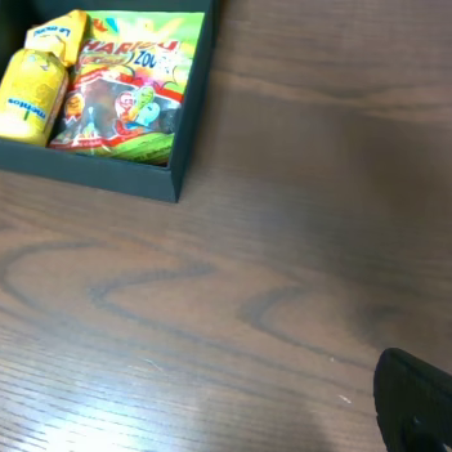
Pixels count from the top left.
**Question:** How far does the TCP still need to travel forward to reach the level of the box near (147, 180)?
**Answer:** 10.4 inches

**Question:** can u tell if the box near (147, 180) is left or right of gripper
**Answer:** left

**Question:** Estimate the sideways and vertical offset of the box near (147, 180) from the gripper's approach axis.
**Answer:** 0.6 inches to the left, 1.5 inches down

